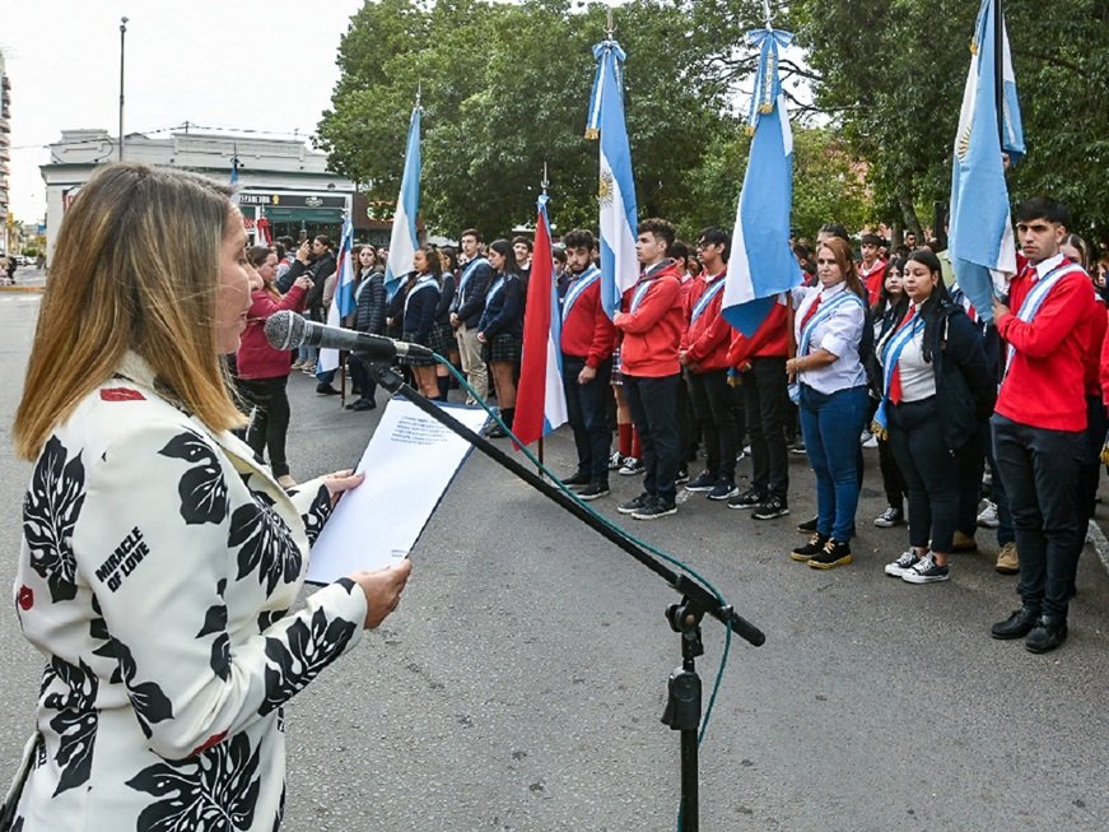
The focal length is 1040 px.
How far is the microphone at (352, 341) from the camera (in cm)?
187.8
